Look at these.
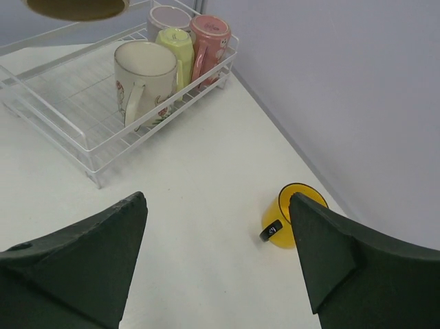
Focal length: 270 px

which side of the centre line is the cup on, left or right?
Left.
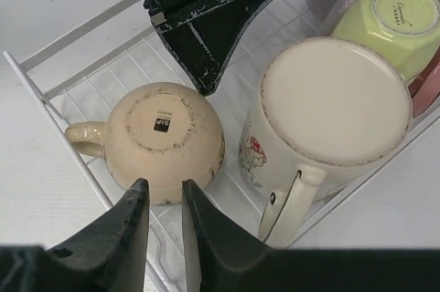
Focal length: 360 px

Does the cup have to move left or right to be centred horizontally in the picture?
Left.
